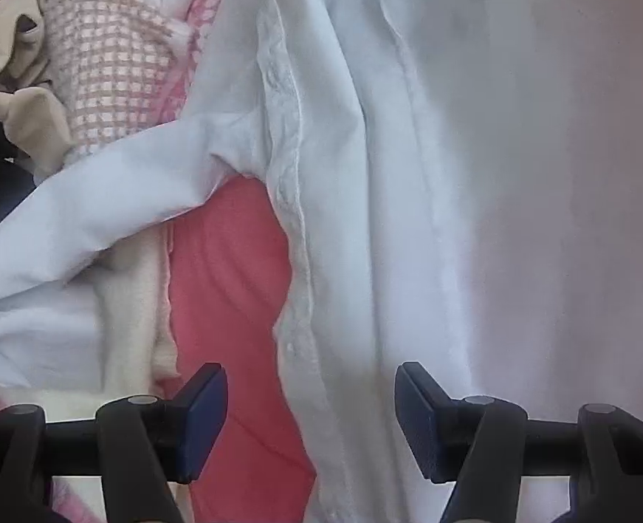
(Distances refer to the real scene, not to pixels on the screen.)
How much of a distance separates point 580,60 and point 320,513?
205mm

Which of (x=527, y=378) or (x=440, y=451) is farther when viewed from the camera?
(x=527, y=378)

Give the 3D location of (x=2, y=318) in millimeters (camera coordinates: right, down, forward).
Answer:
(-238, 45, 363)

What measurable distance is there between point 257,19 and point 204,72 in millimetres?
63

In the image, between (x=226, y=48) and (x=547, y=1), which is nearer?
(x=547, y=1)

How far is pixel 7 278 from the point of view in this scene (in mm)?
352

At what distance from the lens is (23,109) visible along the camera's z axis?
362 mm

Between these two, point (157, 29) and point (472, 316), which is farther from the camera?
point (157, 29)

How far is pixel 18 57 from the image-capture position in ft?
1.19

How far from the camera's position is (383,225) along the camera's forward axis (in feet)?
0.64

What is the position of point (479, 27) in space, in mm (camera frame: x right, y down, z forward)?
(53, -78, 169)

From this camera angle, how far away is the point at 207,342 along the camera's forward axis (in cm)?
33.9

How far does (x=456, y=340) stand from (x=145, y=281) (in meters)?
0.27

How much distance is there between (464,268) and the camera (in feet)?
0.57

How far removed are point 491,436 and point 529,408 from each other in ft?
0.27

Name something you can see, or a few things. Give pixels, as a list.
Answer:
- pink bed (237, 366)

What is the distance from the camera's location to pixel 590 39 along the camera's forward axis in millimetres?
135

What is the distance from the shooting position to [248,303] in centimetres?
29.0
